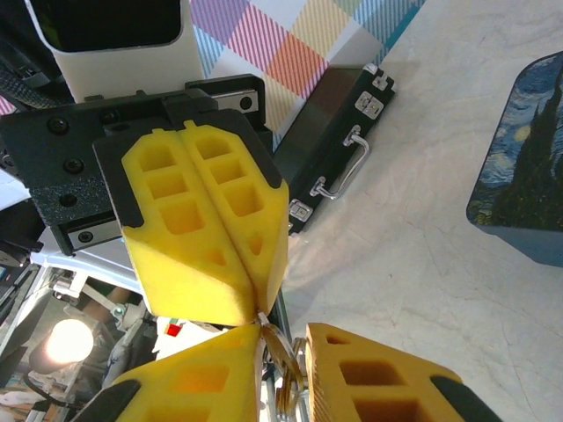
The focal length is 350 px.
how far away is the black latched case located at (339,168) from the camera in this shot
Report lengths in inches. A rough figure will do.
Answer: ~22 in
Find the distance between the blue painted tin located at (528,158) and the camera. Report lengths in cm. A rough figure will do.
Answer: ~21 cm
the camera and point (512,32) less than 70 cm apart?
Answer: yep
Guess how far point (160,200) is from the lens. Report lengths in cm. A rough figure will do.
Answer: ~10 cm
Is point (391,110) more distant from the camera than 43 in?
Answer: nope
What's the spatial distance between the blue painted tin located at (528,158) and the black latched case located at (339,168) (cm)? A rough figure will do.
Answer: ~35 cm
